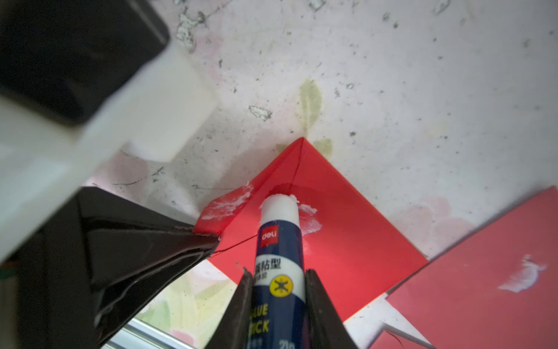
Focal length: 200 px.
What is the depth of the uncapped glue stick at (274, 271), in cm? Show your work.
True span ≈ 2.3 cm
Edge pixels: (254, 271), (304, 271)
Apparent span = 304 - 254 = 50 px
Depth = focal length × true span / apparent span = 200 × 2.3 / 50 = 9.2 cm
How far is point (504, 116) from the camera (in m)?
0.105
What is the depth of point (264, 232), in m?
0.103
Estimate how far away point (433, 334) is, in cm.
13.8
